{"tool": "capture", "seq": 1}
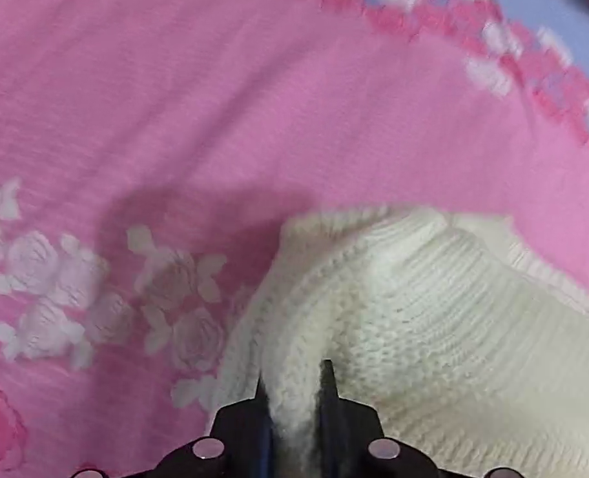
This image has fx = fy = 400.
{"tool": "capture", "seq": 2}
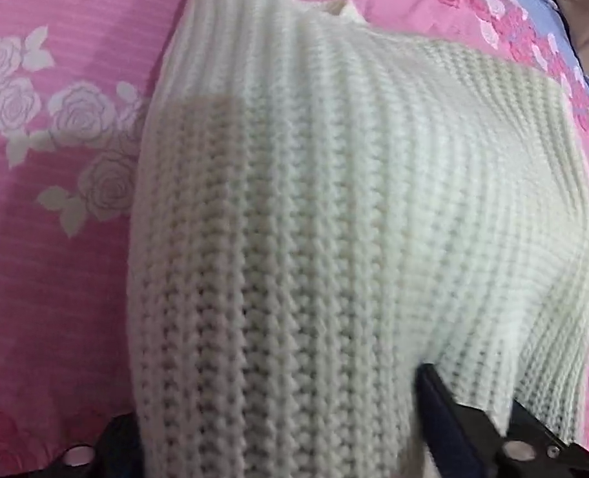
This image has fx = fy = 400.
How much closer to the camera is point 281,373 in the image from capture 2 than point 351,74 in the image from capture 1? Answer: 12.4 cm
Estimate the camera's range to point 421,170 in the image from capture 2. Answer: about 9.5 cm
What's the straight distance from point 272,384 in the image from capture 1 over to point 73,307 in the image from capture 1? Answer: about 9.5 cm
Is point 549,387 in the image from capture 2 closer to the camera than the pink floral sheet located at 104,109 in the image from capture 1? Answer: yes
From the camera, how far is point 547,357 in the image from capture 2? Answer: about 12.5 cm
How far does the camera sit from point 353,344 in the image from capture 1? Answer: about 12.8 cm
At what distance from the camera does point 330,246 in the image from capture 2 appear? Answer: about 9.1 cm
